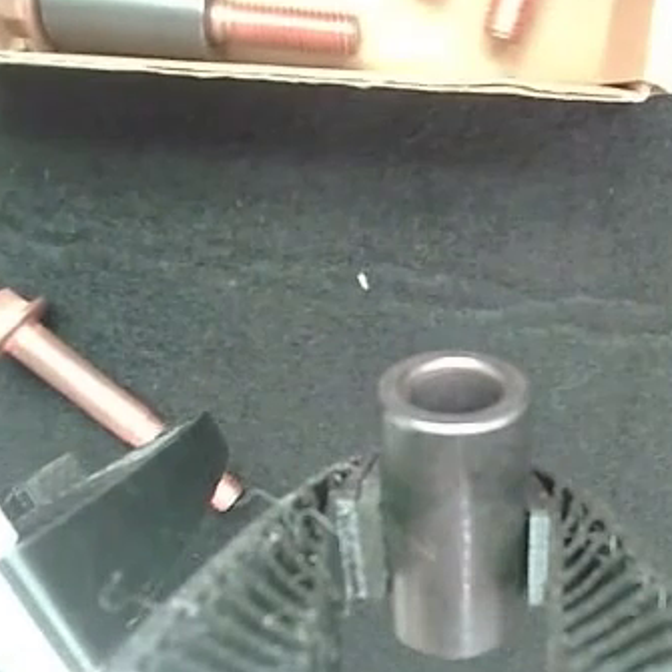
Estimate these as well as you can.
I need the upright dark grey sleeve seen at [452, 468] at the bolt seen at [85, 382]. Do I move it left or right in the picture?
Left

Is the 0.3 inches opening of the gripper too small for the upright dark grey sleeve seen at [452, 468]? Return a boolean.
True

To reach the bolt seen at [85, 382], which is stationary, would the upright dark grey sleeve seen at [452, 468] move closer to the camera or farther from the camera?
Farther

